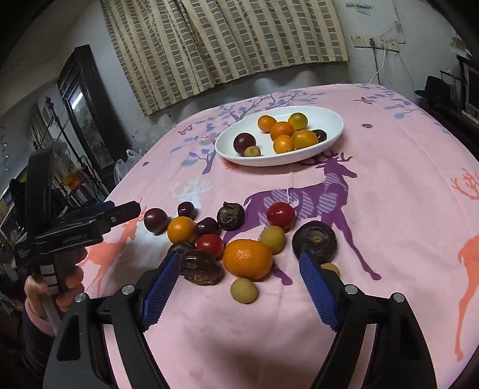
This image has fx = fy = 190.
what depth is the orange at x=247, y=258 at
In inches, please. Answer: 5.8 inches
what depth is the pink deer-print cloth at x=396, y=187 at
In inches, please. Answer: 6.8 inches
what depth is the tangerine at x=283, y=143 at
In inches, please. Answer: 10.4 inches
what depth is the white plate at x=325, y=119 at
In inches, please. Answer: 12.8 inches
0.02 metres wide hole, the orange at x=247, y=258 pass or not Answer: No
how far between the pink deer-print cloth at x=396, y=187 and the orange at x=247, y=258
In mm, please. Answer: 206 millimetres
